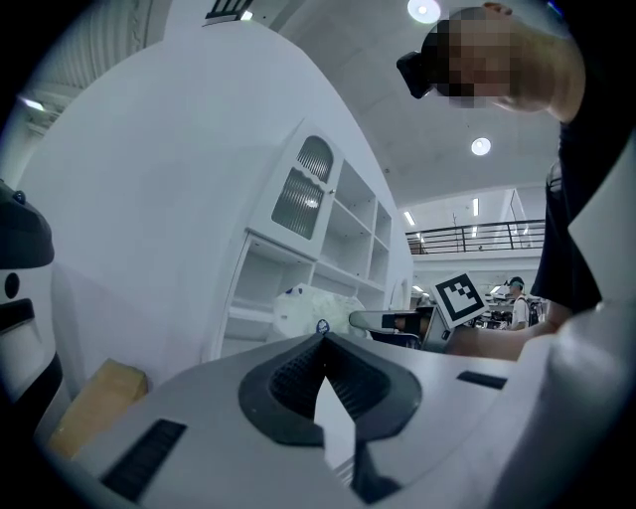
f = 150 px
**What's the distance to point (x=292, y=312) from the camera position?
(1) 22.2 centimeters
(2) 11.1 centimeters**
1

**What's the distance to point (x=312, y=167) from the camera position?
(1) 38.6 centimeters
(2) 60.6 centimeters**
2

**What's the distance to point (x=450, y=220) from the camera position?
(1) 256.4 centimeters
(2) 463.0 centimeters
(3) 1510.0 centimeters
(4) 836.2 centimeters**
2

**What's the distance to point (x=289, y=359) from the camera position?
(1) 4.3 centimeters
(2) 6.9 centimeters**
2

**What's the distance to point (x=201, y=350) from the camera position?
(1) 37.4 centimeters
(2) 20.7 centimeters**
1

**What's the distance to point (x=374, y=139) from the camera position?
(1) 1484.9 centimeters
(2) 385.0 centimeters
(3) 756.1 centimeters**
2

